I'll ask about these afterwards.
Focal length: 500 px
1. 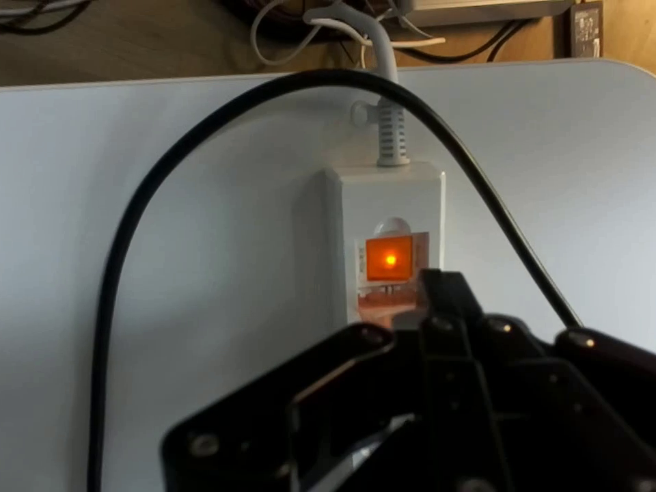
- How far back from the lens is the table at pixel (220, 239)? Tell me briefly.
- 9.7 inches, roughly.
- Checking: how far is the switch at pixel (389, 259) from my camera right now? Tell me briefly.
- Its depth is about 8.6 inches.
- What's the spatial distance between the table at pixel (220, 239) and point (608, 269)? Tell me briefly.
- Straight line: 8.4 inches.
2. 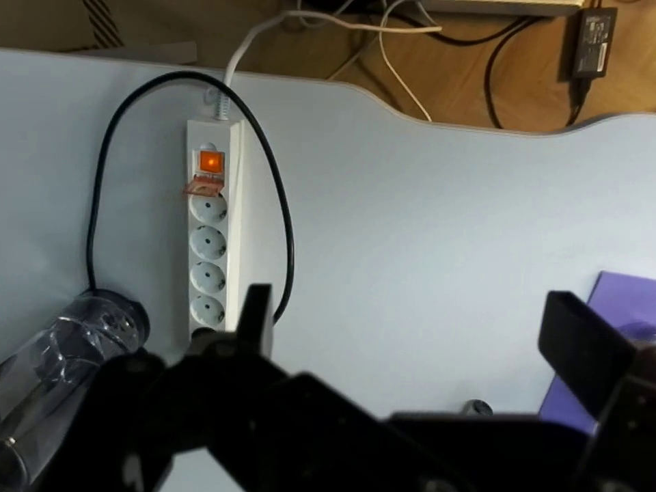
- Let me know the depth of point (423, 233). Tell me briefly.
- Approximately 21.0 inches.
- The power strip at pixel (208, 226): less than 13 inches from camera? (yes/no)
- no
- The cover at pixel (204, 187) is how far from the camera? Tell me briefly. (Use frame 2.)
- 19.8 inches from the camera.
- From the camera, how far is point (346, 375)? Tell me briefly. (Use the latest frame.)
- I'd estimate 24.5 inches.
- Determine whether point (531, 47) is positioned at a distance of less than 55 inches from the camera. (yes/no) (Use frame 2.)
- yes
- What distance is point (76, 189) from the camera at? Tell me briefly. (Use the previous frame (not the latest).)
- 9.2 inches or so.
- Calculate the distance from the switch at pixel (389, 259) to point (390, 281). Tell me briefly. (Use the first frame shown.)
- ~0.4 inches
